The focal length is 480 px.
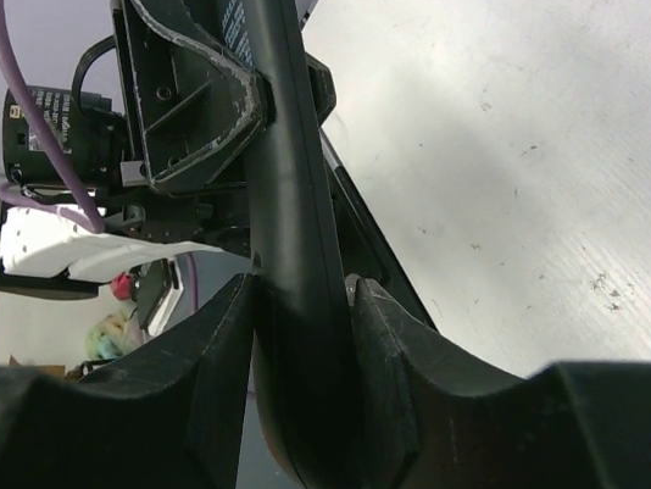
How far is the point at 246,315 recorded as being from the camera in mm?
126

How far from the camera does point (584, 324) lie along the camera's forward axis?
290 millimetres

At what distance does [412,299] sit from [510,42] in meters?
0.21

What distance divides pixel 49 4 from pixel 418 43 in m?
0.40

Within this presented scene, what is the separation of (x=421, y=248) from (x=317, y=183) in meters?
0.27

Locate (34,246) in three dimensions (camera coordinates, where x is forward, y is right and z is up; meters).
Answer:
(0.411, -0.254, -0.002)

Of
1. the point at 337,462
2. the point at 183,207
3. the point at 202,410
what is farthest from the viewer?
the point at 183,207

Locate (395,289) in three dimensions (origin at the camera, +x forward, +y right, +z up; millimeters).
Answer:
(412, 59, -38)

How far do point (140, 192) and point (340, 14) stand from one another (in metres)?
0.32

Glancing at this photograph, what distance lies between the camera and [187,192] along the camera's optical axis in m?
0.21

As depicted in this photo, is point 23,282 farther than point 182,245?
Yes

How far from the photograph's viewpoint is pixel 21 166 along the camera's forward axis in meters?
0.25

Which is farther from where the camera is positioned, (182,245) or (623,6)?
(182,245)

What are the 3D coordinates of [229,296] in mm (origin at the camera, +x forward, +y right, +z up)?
(122, -24, -13)

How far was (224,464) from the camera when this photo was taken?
99 millimetres

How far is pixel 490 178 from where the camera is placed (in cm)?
34.9

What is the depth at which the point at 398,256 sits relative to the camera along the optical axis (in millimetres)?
415

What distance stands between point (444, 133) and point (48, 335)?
2370 millimetres

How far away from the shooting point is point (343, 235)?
1.528 ft

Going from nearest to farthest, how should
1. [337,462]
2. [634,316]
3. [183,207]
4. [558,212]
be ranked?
[337,462]
[634,316]
[558,212]
[183,207]

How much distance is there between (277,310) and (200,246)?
1.001ft

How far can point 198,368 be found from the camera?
7.7cm

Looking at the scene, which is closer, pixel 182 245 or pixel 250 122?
pixel 250 122
